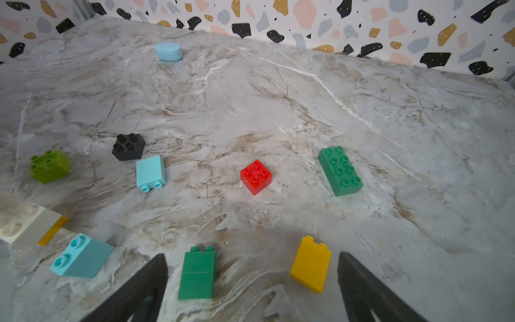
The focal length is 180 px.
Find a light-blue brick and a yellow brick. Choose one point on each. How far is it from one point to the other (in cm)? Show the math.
Light-blue brick: at (81, 260), depth ≈ 17.2 cm
Yellow brick: at (310, 267), depth ≈ 18.4 cm
Difference in the image plane ≈ 22.2 cm
Depth difference = 18.4 - 17.2 = 1.2 cm
Straight-line distance = √(difference in the image plane² + depth difference²) = √(22.2² + 1.2²) = 22.2 cm
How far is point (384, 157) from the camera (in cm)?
28.0
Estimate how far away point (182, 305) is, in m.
0.178
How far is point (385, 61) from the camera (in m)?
0.474
